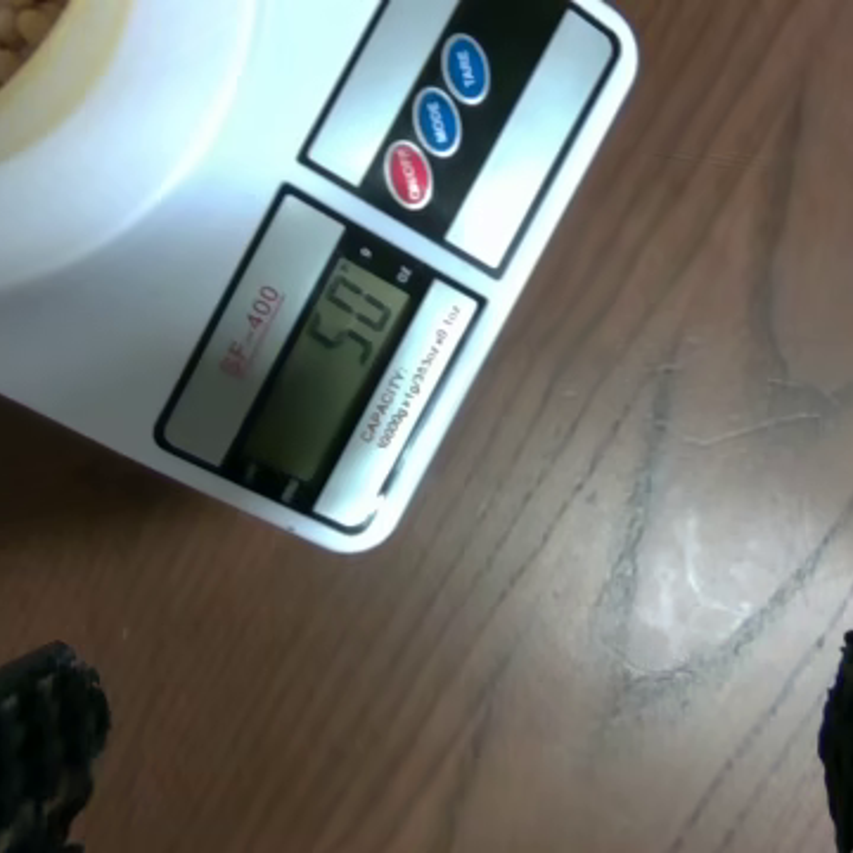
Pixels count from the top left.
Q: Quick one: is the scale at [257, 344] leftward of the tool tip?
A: yep
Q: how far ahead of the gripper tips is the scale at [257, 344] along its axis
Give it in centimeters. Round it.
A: Approximately 10 centimeters.
